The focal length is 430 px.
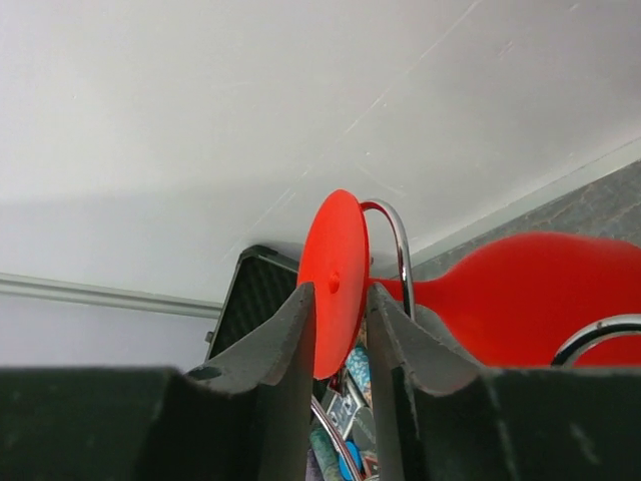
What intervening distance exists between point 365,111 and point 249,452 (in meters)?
0.381

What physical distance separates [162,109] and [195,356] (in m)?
0.625

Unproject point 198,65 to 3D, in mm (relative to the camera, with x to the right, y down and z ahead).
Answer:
(-99, -143, 360)

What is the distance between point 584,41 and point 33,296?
89.2 centimetres

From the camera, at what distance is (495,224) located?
1.763ft

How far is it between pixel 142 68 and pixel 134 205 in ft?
0.802

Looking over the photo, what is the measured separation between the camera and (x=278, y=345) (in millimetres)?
91

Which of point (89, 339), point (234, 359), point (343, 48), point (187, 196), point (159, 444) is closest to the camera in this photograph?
point (159, 444)

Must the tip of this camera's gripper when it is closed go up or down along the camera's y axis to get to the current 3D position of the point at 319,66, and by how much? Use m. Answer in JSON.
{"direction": "up", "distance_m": 0.160}

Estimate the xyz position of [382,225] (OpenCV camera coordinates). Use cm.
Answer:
(8.8, -2.1, 61.0)

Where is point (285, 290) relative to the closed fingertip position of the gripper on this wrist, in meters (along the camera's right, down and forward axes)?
(-0.059, 0.058, 0.517)

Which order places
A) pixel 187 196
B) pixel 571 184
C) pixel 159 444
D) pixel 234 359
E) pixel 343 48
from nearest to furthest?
pixel 159 444 → pixel 234 359 → pixel 343 48 → pixel 571 184 → pixel 187 196

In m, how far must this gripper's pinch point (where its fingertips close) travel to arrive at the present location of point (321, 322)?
0.023

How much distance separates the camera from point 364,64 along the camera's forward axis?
35.3 cm

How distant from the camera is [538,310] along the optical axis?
0.536ft

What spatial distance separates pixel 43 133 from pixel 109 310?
0.496 meters

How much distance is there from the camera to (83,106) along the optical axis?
1.336ft

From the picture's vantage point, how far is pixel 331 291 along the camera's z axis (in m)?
0.165

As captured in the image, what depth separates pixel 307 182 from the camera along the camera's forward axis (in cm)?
51.6

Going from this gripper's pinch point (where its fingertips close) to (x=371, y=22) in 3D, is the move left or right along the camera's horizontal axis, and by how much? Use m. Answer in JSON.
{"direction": "right", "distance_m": 0.030}

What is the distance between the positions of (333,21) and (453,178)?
24.7 cm

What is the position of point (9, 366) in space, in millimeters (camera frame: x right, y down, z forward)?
(-519, 211, 750)

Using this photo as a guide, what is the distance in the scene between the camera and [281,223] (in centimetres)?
61.3

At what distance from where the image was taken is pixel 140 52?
0.349 m

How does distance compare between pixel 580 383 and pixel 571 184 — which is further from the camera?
pixel 571 184

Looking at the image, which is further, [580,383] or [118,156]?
[118,156]

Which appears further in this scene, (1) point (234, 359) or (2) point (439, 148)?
(2) point (439, 148)
